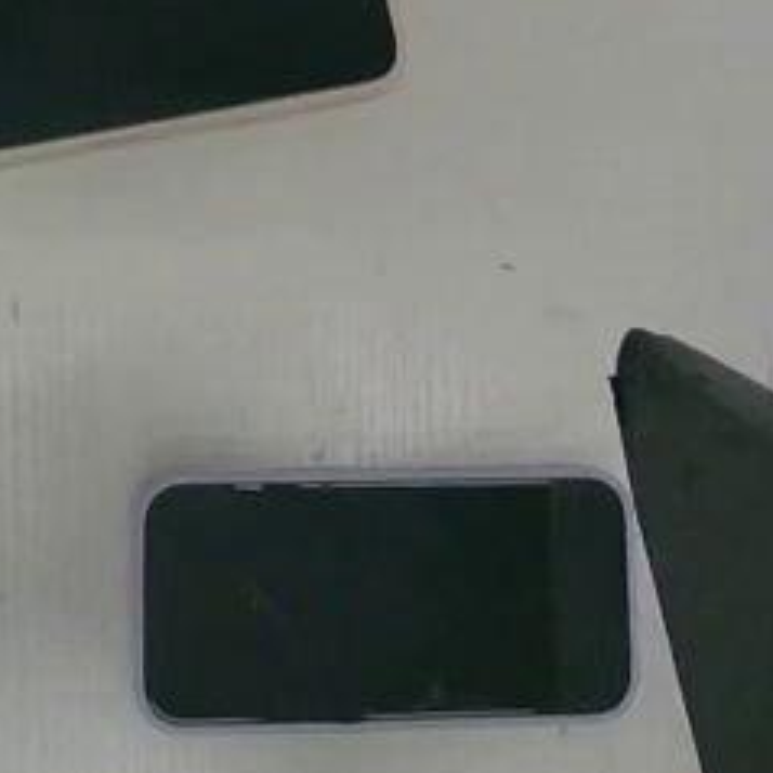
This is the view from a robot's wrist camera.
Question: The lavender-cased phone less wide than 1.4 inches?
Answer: no

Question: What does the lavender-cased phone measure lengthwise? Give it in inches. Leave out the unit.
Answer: 5.8

